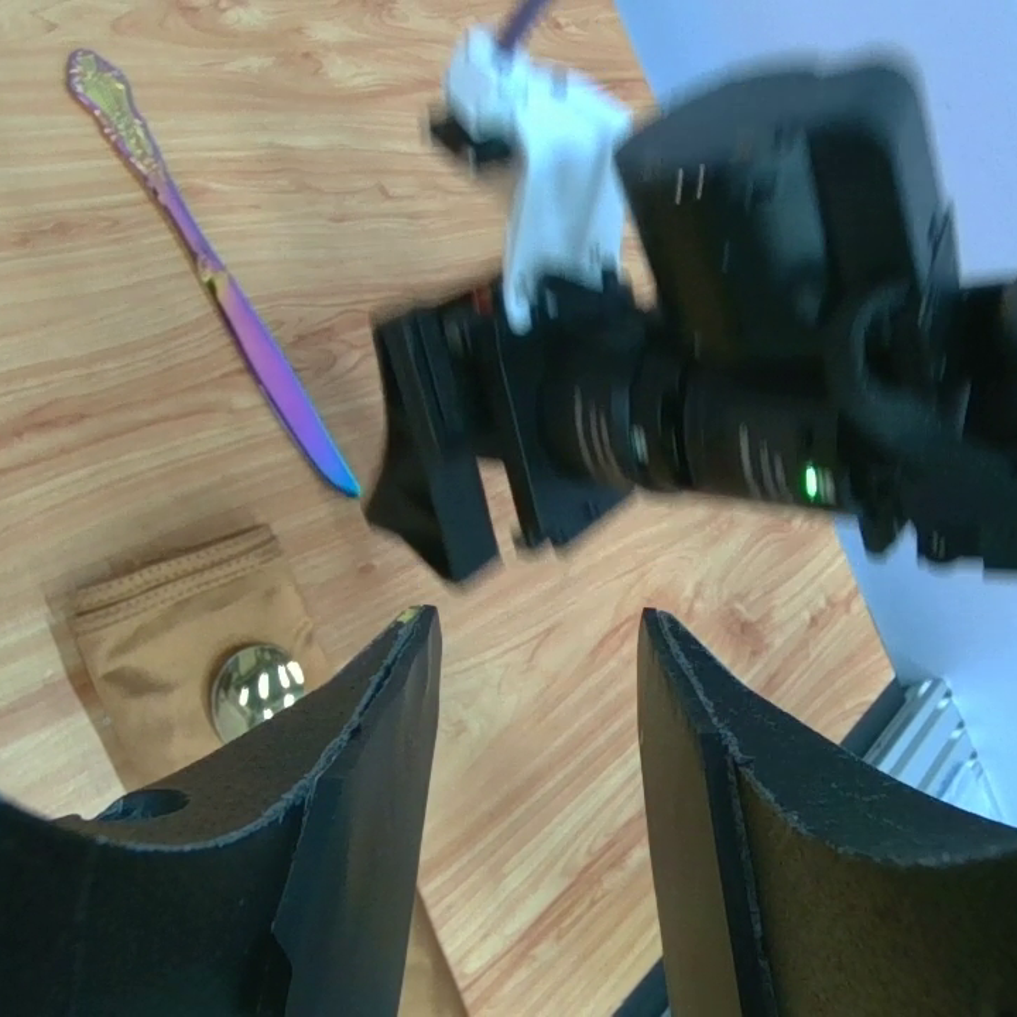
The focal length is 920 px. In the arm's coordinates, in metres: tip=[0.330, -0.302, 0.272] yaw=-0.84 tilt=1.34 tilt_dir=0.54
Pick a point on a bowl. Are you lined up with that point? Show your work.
Bowl: at (256, 682)
Spot straight below the gripper: (84, 773)
Offset right in the picture: about 0.050 m
Offset up in the picture: about 0.037 m
Picture right, in the arm's axes = (cos(yaw), sin(yaw)) = (cos(-0.84), sin(-0.84)) = (0.667, -0.745)
Picture up, in the arm's axes = (-sin(yaw), cos(yaw)) = (0.745, 0.667)
Move = offset right * picture right + offset up * picture up = 0.050 * (0.667, -0.745) + 0.037 * (0.745, 0.667) = (0.061, -0.013) m
Target = tip + move = (0.330, -0.302) + (0.061, -0.013) = (0.391, -0.315) m
Distance to move = sqrt(0.061^2 + (-0.013)^2) = 0.062 m
Lined up (within 0.02 m)? 0.062 >= 0.02, so no
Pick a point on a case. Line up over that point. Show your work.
Case: at (167, 647)
Spot straight below the gripper: (84, 773)
Offset right in the picture: about 0.016 m
Offset up in the picture: about 0.046 m
Picture right, in the arm's axes = (cos(yaw), sin(yaw)) = (cos(-0.84), sin(-0.84)) = (0.667, -0.745)
Picture up, in the arm's axes = (-sin(yaw), cos(yaw)) = (0.745, 0.667)
Move = offset right * picture right + offset up * picture up = 0.016 * (0.667, -0.745) + 0.046 * (0.745, 0.667) = (0.045, 0.019) m
Target = tip + move = (0.330, -0.302) + (0.045, 0.019) = (0.375, -0.283) m
Distance to move = sqrt(0.045^2 + 0.019^2) = 0.049 m
Lined up already (within 0.02 m)? 0.049 >= 0.02, so no
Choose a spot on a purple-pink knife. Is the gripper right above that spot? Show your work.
Purple-pink knife: at (225, 308)
Spot straight below the gripper: (84, 773)
Offset right in the picture: about 0.018 m
Offset up in the picture: about 0.206 m
Picture right, in the arm's axes = (cos(yaw), sin(yaw)) = (cos(-0.84), sin(-0.84)) = (0.667, -0.745)
Picture up, in the arm's axes = (-sin(yaw), cos(yaw)) = (0.745, 0.667)
Move = offset right * picture right + offset up * picture up = 0.018 * (0.667, -0.745) + 0.206 * (0.745, 0.667) = (0.165, 0.124) m
Target = tip + move = (0.330, -0.302) + (0.165, 0.124) = (0.495, -0.178) m
Distance to move = sqrt(0.165^2 + 0.124^2) = 0.206 m
Lined up (within 0.02 m)? 0.206 >= 0.02, so no
